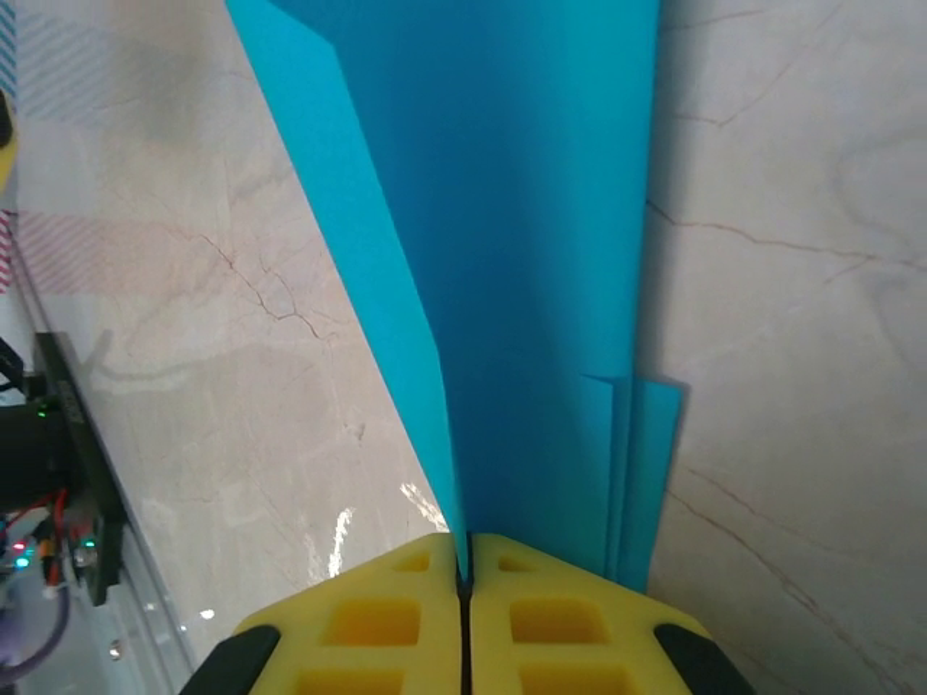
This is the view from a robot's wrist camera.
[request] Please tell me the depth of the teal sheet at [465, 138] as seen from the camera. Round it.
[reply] 0.08 meters
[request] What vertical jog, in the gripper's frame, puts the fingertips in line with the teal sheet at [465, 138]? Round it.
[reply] Up by 0.06 meters
